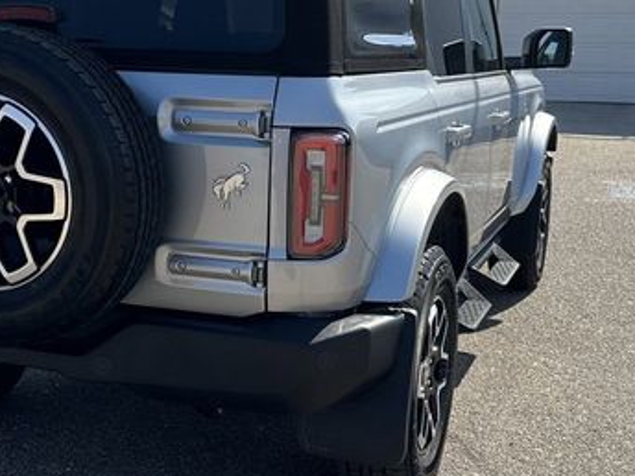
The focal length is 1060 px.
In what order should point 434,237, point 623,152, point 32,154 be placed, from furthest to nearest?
point 623,152
point 434,237
point 32,154

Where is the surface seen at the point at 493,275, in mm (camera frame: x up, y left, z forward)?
(-184, -854, 5264)

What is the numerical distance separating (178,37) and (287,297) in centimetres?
81

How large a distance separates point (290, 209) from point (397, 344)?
21.1 inches

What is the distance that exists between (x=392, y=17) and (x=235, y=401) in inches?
56.0

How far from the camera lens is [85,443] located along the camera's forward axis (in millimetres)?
3865

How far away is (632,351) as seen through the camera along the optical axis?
5.28 m

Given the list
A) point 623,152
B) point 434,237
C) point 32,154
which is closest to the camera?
point 32,154

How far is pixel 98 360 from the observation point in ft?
9.60

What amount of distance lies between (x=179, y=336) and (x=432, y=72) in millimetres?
1559

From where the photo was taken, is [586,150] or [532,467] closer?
[532,467]

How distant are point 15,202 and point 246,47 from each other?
2.54 feet

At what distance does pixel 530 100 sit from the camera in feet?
19.7

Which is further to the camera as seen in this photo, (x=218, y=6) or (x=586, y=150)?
(x=586, y=150)

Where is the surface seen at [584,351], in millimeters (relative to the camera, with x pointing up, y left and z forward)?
(-548, -1281, 5250)

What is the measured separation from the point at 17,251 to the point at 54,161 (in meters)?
0.29

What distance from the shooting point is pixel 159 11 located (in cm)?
304

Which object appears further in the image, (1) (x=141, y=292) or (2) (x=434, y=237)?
(2) (x=434, y=237)

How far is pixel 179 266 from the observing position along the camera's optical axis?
115 inches

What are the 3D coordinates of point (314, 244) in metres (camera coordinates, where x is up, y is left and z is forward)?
(-0.02, 0.01, 2.86)

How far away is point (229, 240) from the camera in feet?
9.46

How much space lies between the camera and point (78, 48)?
280cm

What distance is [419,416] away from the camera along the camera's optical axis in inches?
134
